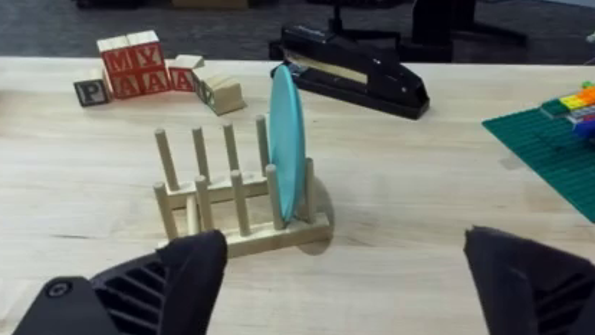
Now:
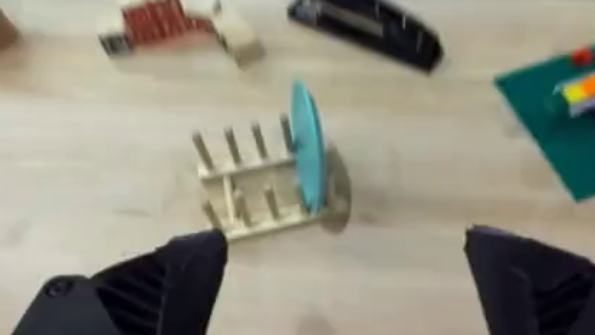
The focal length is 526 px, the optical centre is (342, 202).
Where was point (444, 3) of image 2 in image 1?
[429, 66]
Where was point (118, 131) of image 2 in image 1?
[76, 165]
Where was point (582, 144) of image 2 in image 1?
[587, 172]
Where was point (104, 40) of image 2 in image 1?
[79, 87]
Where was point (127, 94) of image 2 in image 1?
[93, 135]
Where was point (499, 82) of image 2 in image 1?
[489, 124]
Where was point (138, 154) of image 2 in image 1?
[94, 184]
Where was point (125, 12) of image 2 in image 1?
[106, 57]
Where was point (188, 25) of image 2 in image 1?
[169, 78]
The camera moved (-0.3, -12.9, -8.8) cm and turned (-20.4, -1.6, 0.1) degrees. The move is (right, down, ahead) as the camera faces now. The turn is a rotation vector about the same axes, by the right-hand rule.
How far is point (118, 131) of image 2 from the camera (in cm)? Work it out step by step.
Match in image 1: (76, 165)
Lens distortion: small
With the camera's turn undone = (76, 165) rotated by (20.4, 1.6, -0.1) degrees = (70, -34)
Parallax in y = -34 - 131 = -165 px
Pixels from centre = -34 - 202 = -236 px
Depth = (focal length * move down - pixels from centre * move ahead) / parallax = (526 * (-12.9) - (-236) * (-8.8)) / (-165) = (-6785.4 - 2076.8) / (-165) = -8862.2 / (-165) = 53.7 cm
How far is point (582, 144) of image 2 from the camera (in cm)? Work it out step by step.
Match in image 1: (587, 172)
Lens distortion: small
With the camera's turn undone = (587, 172) rotated by (20.4, 1.6, -0.1) degrees = (628, -31)
Parallax in y = -31 - 144 = -175 px
Pixels from centre = -31 - 202 = -233 px
Depth = (focal length * move down - pixels from centre * move ahead) / parallax = (526 * (-12.9) - (-233) * (-8.8)) / (-175) = (-6785.4 - 2050.4) / (-175) = -8835.8 / (-175) = 50.5 cm
